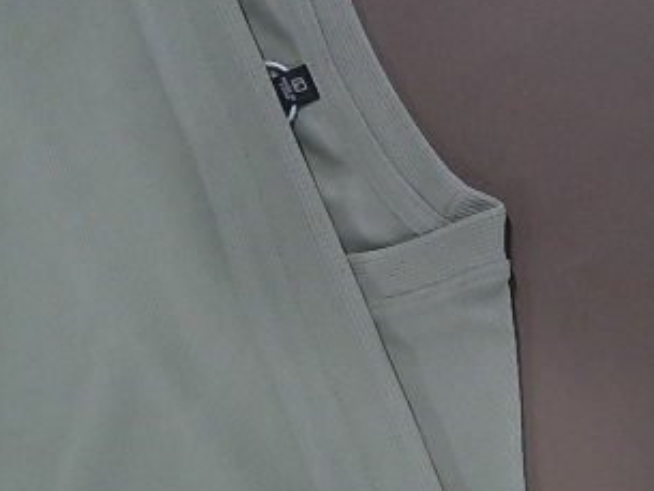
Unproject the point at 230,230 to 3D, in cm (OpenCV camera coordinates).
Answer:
(-3.6, -0.6, 38.6)

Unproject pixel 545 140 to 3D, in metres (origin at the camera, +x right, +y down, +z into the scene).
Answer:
(0.076, -0.037, 0.338)

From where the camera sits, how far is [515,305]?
34.4 centimetres

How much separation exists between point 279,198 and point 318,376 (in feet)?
0.223

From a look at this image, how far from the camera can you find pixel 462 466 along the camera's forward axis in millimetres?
351

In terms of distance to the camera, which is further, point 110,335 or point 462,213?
point 110,335

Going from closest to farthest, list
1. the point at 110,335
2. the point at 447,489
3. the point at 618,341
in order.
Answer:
the point at 618,341
the point at 447,489
the point at 110,335

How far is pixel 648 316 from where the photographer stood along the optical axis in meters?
0.324

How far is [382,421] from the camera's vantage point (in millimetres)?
359

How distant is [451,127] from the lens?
35.3cm

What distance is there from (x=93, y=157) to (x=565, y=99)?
19.4cm

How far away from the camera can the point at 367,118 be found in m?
0.366

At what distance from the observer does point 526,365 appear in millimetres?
343

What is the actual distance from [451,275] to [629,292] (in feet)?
0.204

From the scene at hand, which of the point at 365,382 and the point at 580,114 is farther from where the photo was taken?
the point at 365,382

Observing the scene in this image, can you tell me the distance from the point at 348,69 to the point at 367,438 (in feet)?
0.446

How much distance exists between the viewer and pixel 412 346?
0.358 m

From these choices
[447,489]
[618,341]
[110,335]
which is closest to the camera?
[618,341]

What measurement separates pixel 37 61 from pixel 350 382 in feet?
0.624

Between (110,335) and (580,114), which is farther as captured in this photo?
(110,335)

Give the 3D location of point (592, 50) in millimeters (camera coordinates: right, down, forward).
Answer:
(91, -67, 331)

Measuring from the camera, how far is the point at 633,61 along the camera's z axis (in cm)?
32.5

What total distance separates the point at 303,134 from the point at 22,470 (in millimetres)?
188
